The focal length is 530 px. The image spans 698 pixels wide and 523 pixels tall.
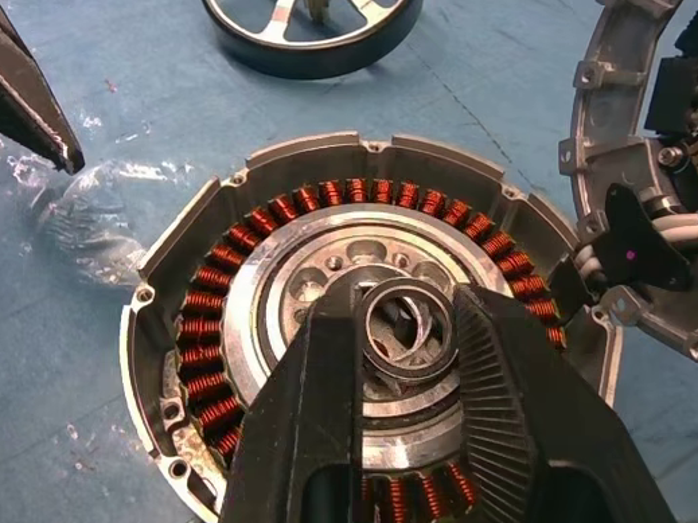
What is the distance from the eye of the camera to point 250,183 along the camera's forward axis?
0.125m

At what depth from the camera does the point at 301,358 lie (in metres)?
0.076

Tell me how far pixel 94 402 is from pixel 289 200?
2.66 inches

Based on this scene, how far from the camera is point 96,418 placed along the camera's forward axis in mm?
126

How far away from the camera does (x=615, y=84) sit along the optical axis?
102mm

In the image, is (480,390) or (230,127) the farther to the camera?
(230,127)

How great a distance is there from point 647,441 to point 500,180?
0.233ft

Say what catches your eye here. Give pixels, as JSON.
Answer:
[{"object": "small metal ring", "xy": [405, 332]}]

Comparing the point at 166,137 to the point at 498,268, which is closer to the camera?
the point at 498,268

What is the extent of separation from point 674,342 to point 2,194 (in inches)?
7.03

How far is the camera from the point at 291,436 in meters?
0.063

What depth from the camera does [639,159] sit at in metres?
0.099

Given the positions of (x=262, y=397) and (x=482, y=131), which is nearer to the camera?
(x=262, y=397)

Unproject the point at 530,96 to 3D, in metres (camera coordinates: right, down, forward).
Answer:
(0.067, -0.061, 0.193)

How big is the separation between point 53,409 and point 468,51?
18.4 centimetres

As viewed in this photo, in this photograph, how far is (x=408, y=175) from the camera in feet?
0.451

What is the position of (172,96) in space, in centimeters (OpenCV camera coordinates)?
(-6.2, -5.8, 18.2)

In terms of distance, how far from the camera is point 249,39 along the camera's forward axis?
0.177 meters
